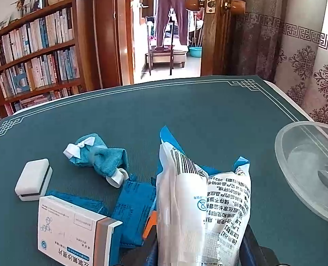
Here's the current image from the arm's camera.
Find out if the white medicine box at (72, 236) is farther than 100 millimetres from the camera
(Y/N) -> Y.
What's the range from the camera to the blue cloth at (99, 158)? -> 266 millimetres.
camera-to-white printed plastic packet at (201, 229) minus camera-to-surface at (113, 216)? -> -124 millimetres.
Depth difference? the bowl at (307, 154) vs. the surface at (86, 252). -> 123 millimetres.
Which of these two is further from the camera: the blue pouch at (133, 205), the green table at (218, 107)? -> The green table.
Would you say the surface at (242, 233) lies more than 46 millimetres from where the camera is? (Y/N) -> Y.
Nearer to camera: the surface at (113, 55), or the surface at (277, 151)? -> The surface at (277, 151).
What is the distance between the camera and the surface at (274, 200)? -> 229 millimetres.
